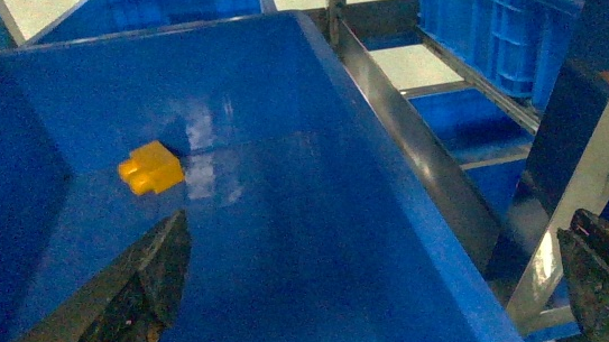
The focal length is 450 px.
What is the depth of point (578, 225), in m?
0.097
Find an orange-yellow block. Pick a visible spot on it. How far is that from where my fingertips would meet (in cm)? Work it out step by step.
Where the fingertips would meet: at (372, 233), depth ~ 10.0 cm
Orange-yellow block: at (153, 168), depth ~ 51.8 cm
Forward = object depth - fingertip depth = 51.8 - 10.0 = 41.8 cm
Right of the fingertips ~ -21.6 cm
Down from the fingertips ~ 2.1 cm
Total distance = sqrt(forward**2 + right**2 + down**2) = sqrt(41.8**2 + (-21.6)**2 + 2.1**2) = 47.1 cm
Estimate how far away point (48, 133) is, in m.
0.532
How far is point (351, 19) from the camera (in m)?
0.997
